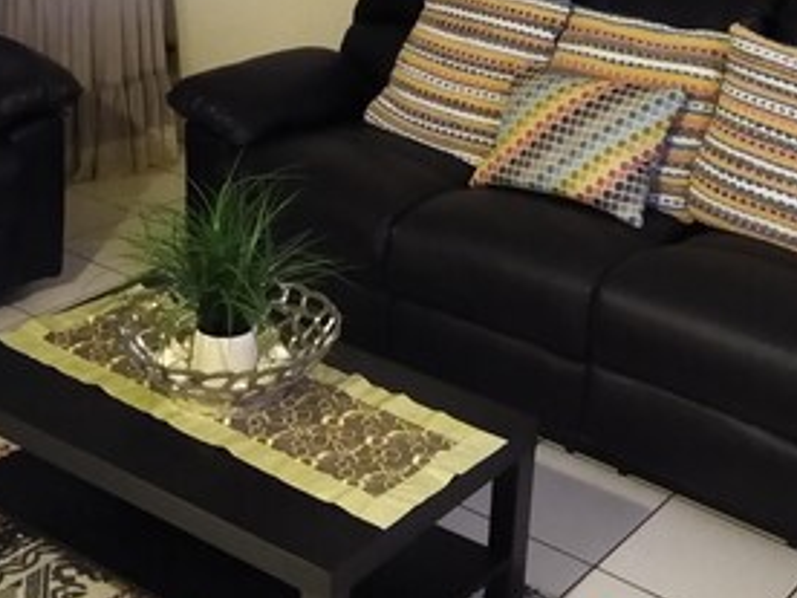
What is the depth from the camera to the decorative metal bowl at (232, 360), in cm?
215.0
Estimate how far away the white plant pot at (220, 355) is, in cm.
209.6
